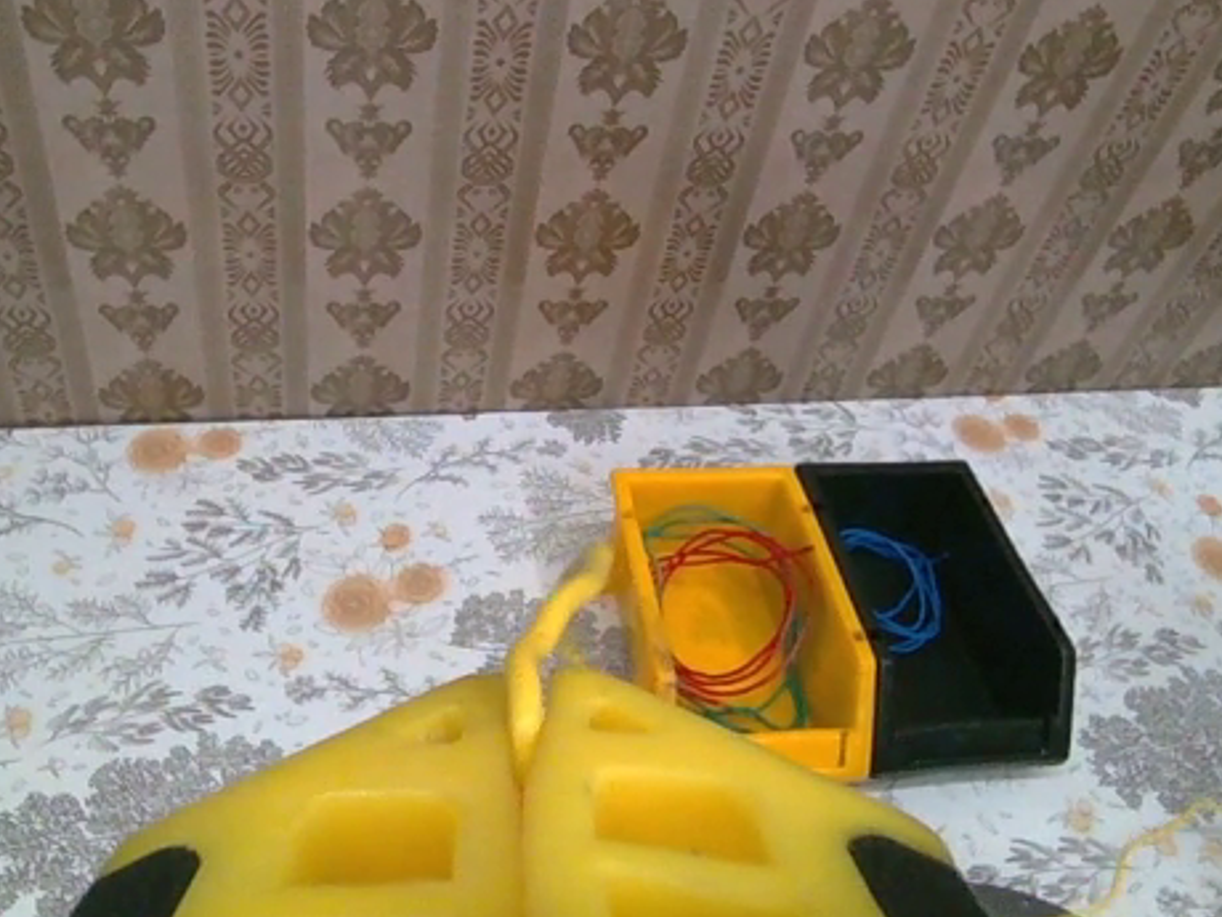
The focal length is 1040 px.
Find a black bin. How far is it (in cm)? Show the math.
Location: (981, 697)
Edges: (910, 462), (985, 762)
Size in the image = √((985 − 910)² + (762 − 462)²) = 309 px
Real size ≈ 18.0 cm
Distance from the camera = focal length × real size / size in the image = 1040 × 18.0 / 309 = 60.6 cm
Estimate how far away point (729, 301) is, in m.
0.727
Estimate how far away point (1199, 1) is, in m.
0.614
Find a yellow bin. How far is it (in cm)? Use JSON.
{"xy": [715, 625], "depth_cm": 64.7}
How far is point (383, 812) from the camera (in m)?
0.072
